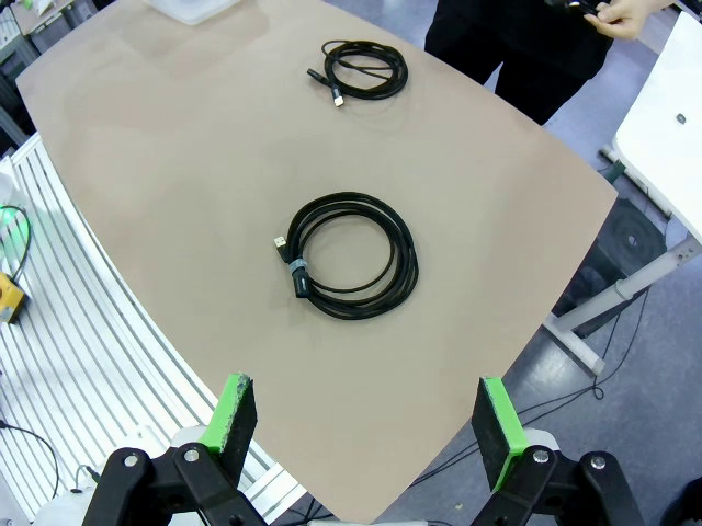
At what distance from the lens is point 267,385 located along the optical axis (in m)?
0.42

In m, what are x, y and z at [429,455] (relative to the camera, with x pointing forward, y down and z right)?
(0.391, 0.199, 0.084)

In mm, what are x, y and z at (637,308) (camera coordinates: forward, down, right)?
(1349, 154, 1196)

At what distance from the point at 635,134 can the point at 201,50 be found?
0.83 metres

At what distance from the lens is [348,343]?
436 millimetres

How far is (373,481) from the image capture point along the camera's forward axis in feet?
1.25

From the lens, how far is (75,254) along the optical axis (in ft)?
2.08

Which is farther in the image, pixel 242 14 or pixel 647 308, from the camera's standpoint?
pixel 647 308

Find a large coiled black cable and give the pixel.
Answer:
(349, 255)

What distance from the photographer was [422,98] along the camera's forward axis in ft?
1.86

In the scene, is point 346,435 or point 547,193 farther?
point 547,193

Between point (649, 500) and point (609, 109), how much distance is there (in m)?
1.97

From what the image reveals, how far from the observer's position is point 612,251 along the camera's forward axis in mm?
990

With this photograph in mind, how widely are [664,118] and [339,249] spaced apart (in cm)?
74.2

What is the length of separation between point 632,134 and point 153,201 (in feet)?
2.69

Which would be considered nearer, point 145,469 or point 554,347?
point 145,469

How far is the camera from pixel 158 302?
17.80 inches

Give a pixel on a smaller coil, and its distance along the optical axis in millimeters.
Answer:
(362, 69), 585 millimeters

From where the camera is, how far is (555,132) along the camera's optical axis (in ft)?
5.46
